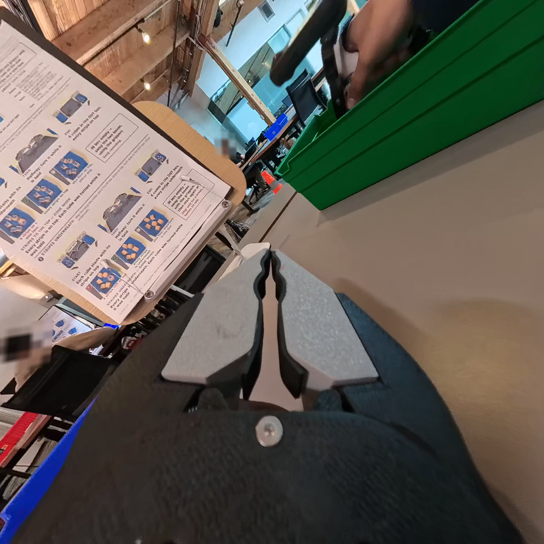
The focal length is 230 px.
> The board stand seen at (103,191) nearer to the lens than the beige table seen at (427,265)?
no
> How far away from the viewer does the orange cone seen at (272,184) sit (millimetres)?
1967 mm
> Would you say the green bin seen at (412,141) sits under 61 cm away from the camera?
yes
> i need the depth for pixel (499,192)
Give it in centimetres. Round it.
18 cm
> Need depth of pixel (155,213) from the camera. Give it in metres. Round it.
0.38 m
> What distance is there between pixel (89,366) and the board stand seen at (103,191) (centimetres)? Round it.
188 cm
